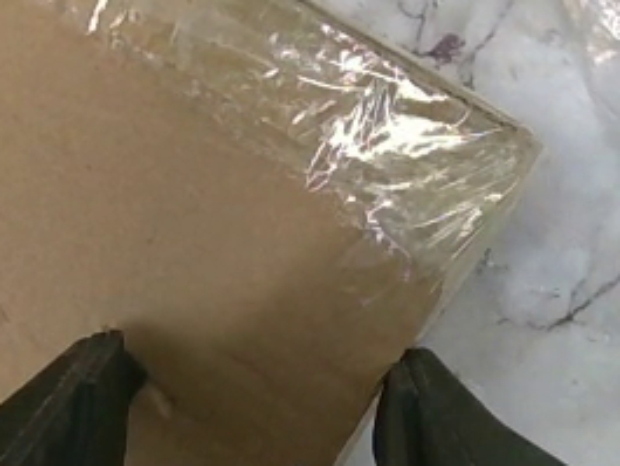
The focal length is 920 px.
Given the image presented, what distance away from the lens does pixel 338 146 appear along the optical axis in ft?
0.54

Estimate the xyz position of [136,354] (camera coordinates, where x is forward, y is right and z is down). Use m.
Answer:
(0.164, -0.031, 0.022)

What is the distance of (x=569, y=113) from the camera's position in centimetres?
19.4

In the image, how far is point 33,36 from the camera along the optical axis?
17.2 cm

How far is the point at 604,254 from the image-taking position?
192mm

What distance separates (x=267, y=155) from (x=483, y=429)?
0.253 ft

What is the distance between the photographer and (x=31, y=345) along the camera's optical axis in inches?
6.53

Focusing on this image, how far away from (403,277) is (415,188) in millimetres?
16

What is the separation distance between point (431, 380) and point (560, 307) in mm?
80

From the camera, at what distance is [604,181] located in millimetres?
193

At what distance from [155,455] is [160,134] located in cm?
5.8

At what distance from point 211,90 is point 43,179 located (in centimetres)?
3.5

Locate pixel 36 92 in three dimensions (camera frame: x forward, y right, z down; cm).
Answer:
(17.1, -5.1, -2.6)

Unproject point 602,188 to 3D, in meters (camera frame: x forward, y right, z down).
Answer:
(0.193, 0.061, -0.009)

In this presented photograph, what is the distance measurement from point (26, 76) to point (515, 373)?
4.57 inches

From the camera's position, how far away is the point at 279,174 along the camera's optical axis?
165mm

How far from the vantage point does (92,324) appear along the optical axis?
165mm

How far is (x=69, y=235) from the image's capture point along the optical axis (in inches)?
6.59
